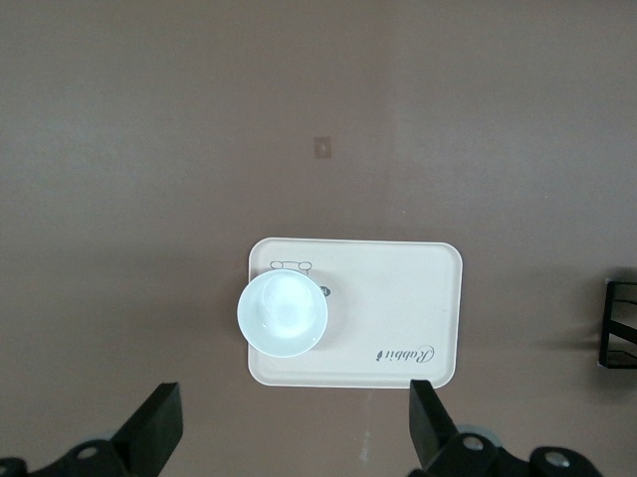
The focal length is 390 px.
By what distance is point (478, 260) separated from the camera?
0.563 meters

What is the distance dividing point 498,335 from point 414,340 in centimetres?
12.6

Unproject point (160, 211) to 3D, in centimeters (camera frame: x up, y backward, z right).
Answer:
(4.5, -55.0, -23.0)

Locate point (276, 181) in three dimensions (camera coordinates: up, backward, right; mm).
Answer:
(87, -547, -64)

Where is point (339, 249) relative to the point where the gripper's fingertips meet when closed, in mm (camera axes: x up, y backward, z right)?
(52, -393, 37)

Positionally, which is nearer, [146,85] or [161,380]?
[146,85]

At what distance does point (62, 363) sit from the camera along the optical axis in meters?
0.572

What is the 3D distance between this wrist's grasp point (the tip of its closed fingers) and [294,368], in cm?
43.0

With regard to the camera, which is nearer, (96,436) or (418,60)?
(418,60)

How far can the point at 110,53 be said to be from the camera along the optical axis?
527 millimetres

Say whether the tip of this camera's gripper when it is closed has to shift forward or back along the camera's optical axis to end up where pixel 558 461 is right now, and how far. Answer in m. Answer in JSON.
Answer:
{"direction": "back", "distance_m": 0.071}

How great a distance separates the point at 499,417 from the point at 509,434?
0.107 feet

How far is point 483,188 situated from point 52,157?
615mm

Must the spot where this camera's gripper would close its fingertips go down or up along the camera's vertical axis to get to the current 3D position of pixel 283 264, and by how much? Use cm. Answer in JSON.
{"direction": "up", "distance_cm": 3.0}

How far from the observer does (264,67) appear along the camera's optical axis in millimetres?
531

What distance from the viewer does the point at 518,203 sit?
1.819 feet

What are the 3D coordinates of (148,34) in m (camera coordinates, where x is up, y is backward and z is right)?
(0.287, -0.525, -0.237)

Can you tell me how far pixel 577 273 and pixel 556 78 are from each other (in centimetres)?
28.3

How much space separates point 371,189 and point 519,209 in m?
0.216

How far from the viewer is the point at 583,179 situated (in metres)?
0.552

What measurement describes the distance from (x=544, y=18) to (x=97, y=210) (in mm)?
683

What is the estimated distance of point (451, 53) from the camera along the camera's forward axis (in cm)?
53.1

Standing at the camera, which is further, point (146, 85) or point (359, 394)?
point (359, 394)

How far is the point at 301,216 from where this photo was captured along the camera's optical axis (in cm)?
55.3

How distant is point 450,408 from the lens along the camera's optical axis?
586 millimetres
